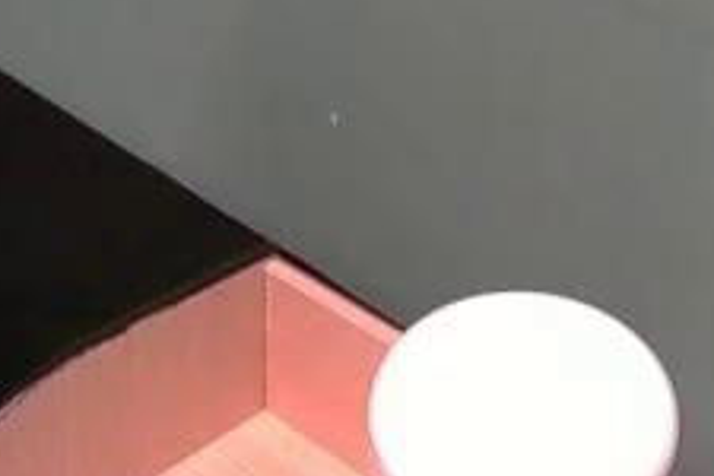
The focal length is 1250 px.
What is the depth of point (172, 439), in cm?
34.9
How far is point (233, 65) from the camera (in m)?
0.59
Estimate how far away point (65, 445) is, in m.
0.32
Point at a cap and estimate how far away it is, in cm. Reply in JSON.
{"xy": [522, 429], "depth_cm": 13.1}
